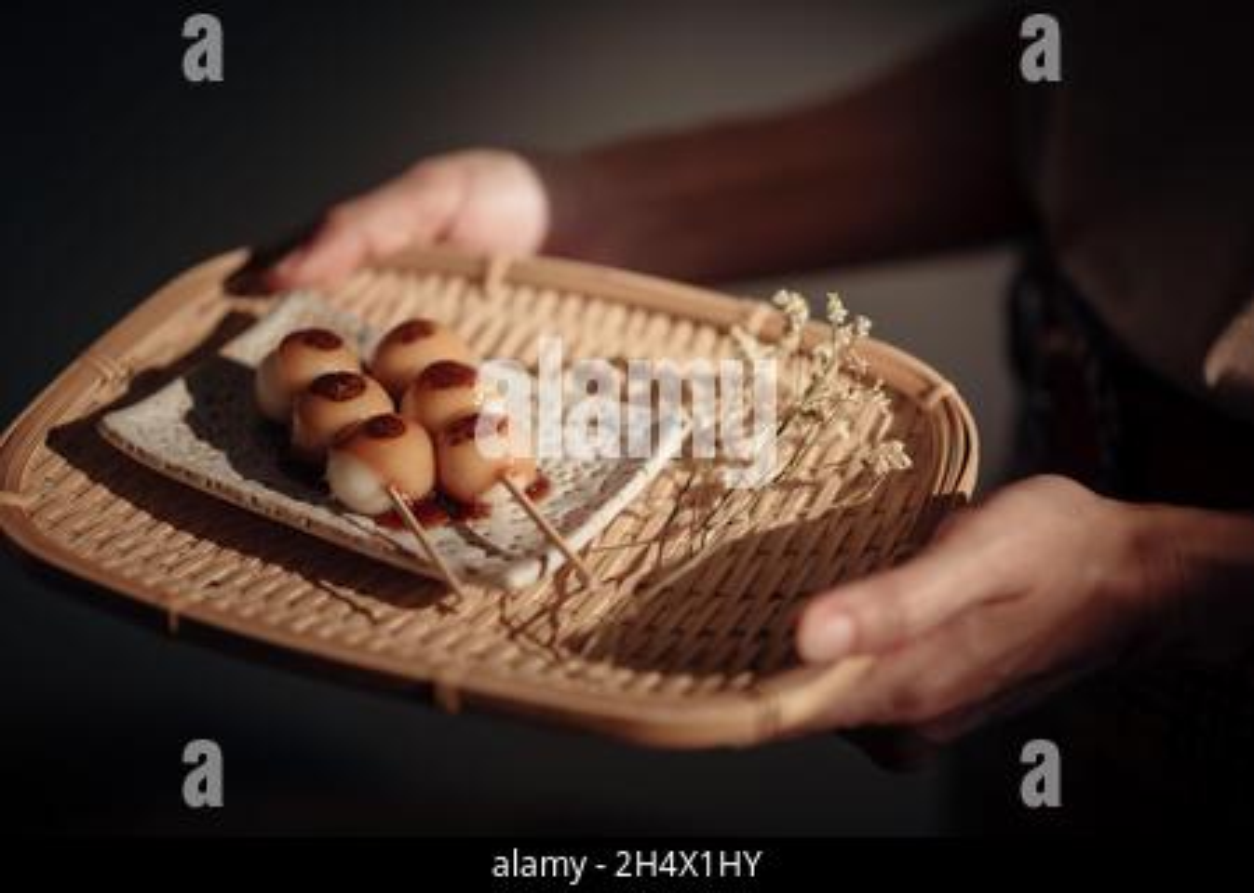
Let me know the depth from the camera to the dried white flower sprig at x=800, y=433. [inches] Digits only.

27.1

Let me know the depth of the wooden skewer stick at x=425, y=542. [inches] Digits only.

24.7

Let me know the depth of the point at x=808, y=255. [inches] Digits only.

33.6

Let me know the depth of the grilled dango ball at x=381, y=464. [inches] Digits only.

25.4

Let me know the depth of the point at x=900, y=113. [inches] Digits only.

32.4

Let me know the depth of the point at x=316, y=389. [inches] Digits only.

26.6

